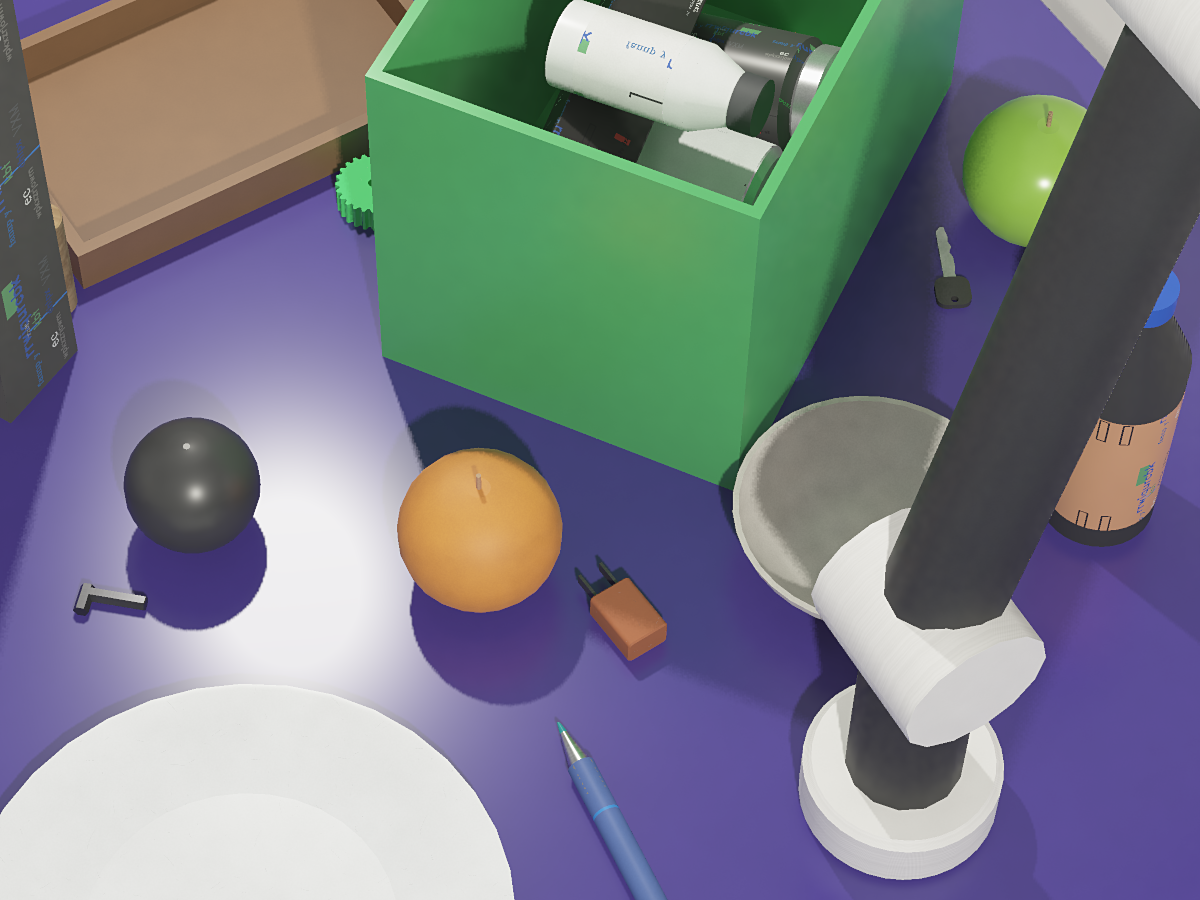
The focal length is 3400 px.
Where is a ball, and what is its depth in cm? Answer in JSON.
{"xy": [192, 485], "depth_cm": 164.3}
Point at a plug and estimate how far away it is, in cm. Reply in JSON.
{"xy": [625, 615], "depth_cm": 165.8}
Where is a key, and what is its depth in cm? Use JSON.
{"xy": [949, 280], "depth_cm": 179.5}
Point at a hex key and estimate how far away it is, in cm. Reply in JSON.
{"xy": [106, 598], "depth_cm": 167.0}
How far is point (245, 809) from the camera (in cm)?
160.7
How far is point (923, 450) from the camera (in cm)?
171.2
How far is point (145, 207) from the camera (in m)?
1.814
